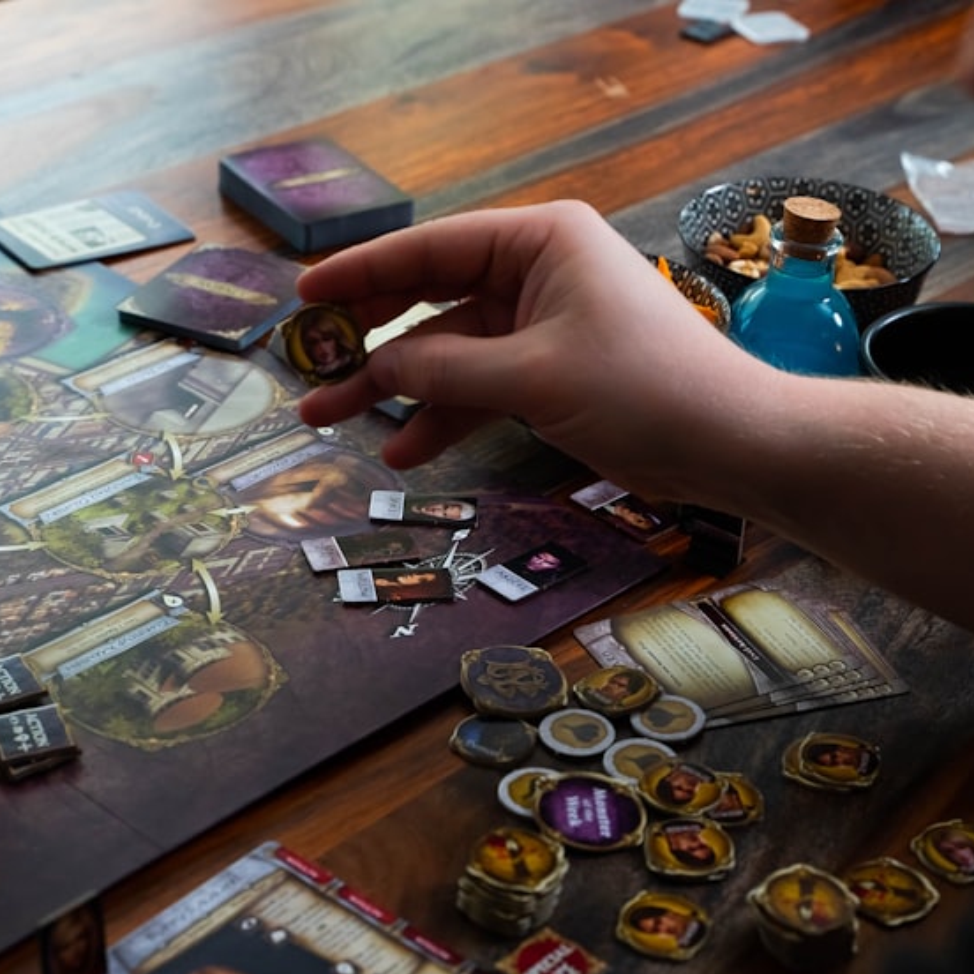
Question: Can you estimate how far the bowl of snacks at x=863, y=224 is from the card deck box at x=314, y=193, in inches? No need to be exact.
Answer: 10 inches.

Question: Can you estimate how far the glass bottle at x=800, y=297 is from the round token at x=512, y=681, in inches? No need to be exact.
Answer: 9 inches.

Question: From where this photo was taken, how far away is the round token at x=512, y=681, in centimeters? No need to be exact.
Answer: 88 centimeters.

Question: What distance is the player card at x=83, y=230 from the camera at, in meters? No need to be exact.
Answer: 1.13 meters.

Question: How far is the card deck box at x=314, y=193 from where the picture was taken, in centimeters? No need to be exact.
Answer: 116 centimeters.

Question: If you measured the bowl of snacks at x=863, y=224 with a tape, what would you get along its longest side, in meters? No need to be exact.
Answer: 0.11 meters.

